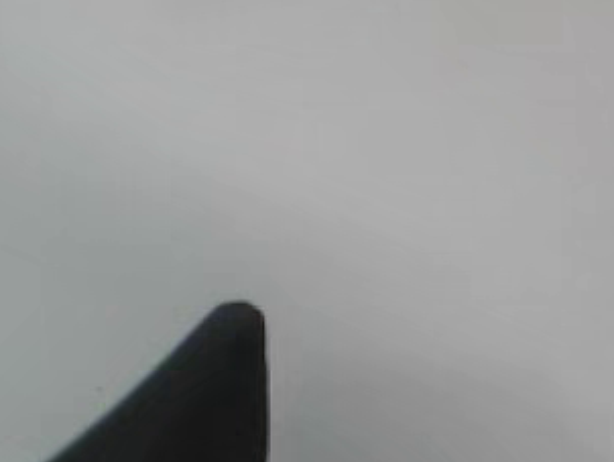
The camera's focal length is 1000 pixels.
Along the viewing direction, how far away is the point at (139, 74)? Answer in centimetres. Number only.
31.2
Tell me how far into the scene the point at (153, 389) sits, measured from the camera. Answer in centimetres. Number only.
10.0
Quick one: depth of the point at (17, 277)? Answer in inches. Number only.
12.3
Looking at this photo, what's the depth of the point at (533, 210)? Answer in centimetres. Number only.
32.6
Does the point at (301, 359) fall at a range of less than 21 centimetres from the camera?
nope
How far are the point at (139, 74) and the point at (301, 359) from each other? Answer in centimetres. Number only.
10.1
